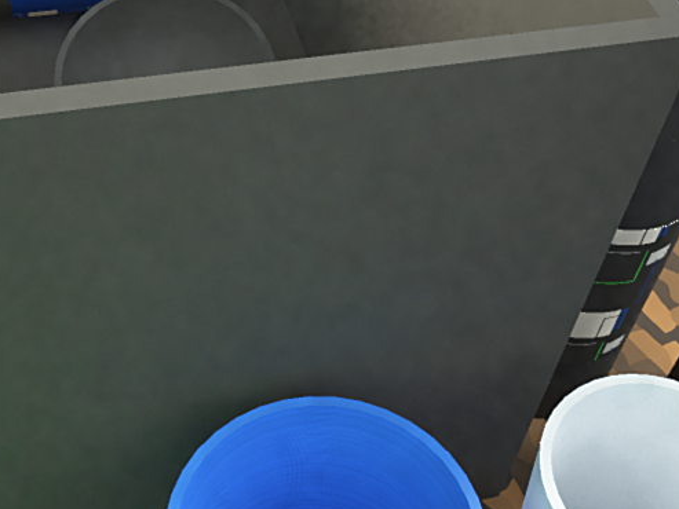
est. distance point (131, 141) to point (561, 220) (cm): 12.1
est. distance point (594, 226) to the cup near (642, 505) (cm): 10.8
est. distance point (412, 467) to point (123, 284) (cm): 10.4
est. distance point (132, 359) to point (667, 69) (cm): 15.0
further back: the cup near (642, 505) or point (561, 220): cup near (642, 505)
distance camera to point (412, 467) (cm): 30.9
distance from camera to point (667, 69) (cm): 25.3
estimated depth of point (594, 226) (cm): 29.4
